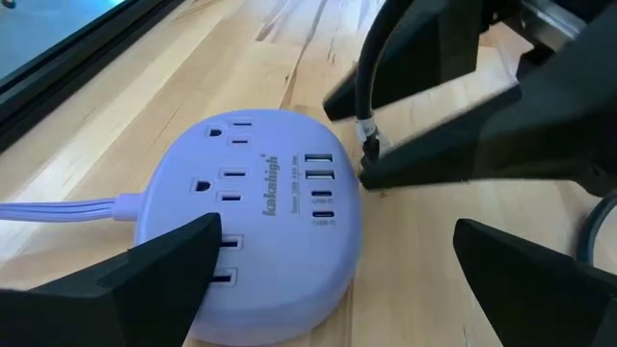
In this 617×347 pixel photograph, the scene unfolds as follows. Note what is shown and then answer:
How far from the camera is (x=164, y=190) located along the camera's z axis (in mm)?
122

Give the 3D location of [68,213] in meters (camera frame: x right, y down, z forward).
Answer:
(-0.102, 0.015, 0.131)

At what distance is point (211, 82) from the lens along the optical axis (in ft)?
0.744

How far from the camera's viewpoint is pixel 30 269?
12.9 cm

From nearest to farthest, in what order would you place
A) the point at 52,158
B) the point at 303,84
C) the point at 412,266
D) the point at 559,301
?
1. the point at 559,301
2. the point at 412,266
3. the point at 52,158
4. the point at 303,84

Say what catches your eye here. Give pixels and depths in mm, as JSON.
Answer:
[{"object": "lavender power hub", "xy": [257, 217], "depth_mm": 116}]

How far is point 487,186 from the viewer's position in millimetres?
171

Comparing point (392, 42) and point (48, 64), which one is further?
point (48, 64)

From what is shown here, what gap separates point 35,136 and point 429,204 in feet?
0.746

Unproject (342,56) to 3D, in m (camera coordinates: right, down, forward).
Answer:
(0.027, -0.102, 0.262)

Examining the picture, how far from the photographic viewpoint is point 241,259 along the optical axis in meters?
0.105

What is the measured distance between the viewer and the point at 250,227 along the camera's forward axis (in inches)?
4.44

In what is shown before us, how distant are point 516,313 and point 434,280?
56mm

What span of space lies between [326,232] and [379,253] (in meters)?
0.041

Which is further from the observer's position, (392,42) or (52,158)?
(52,158)

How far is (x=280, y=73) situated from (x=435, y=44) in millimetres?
139

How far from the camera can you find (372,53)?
9.0cm

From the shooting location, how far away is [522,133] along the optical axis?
0.087 meters
